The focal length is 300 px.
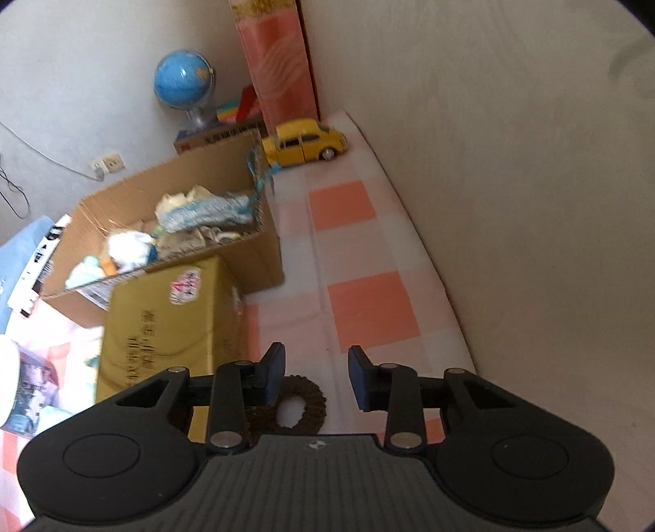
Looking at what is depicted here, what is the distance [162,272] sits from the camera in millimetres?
183

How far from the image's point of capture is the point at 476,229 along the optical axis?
15.2 centimetres

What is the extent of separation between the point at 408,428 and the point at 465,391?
2.4 centimetres

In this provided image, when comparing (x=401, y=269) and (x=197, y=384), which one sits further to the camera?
(x=401, y=269)

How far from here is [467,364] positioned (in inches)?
7.01

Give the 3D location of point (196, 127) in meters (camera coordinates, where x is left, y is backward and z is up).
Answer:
(0.407, -0.882, 0.513)

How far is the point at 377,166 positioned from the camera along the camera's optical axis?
304 mm

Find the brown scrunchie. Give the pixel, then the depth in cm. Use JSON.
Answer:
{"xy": [305, 404], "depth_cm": 17.1}

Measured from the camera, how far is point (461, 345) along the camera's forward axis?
0.186 meters

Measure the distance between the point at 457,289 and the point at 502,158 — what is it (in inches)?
4.09

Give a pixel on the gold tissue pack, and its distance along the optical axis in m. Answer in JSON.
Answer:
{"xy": [163, 327], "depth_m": 0.160}

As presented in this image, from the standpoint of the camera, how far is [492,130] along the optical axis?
0.360 ft

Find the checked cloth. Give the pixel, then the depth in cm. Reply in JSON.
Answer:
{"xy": [368, 310], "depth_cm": 21.1}

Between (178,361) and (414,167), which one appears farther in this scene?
(414,167)

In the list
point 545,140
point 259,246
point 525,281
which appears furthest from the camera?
point 259,246

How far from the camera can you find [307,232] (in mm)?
263

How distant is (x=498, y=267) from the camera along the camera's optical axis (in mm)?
137

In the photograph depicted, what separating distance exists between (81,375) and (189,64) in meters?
0.907

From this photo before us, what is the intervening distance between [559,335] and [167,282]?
21.2 centimetres

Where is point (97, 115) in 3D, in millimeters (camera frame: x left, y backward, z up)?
(883, -850, 659)
